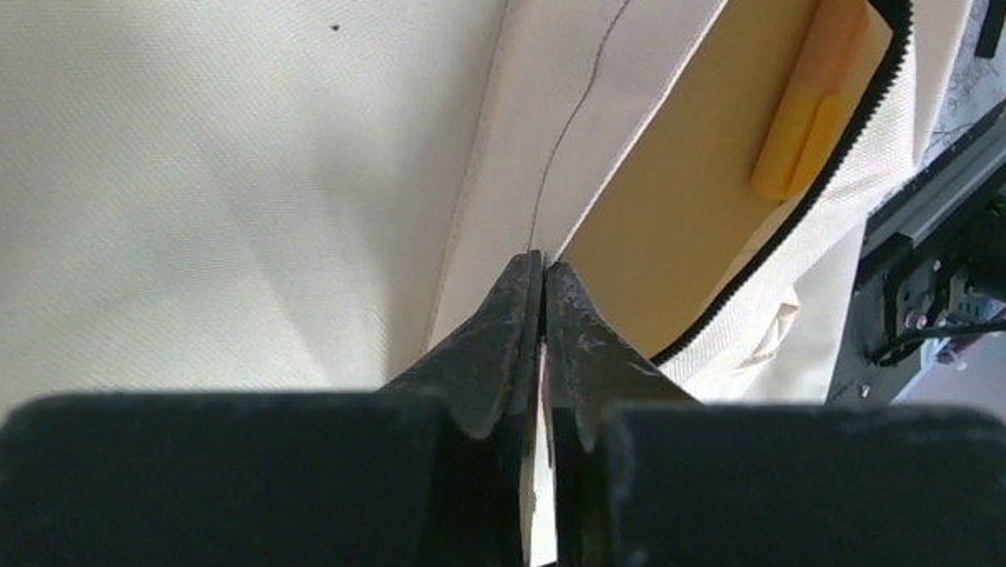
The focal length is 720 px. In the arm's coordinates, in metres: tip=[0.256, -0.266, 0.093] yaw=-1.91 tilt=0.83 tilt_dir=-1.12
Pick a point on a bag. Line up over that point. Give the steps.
Bag: at (278, 27)
Where the gripper would land: (410, 197)
Offset right in the image ≈ -0.032 m
Offset up in the image ≈ 0.048 m
Image right, in the arm's axes = (cos(yaw), sin(yaw)) = (cos(-1.91), sin(-1.91)) = (-0.333, -0.943)
Image up, in the arm's axes = (-sin(yaw), cos(yaw)) = (0.943, -0.333)
Move = offset right × image right + offset up × image up = -0.032 × (-0.333, -0.943) + 0.048 × (0.943, -0.333) = (0.056, 0.014) m
New position = tip + move = (0.256, -0.266) + (0.056, 0.014) = (0.312, -0.252) m
Length of the move = √(0.056² + 0.014²) = 0.058 m
Lined up before moving (within 0.02 m)? 0.058 ≥ 0.02, so no
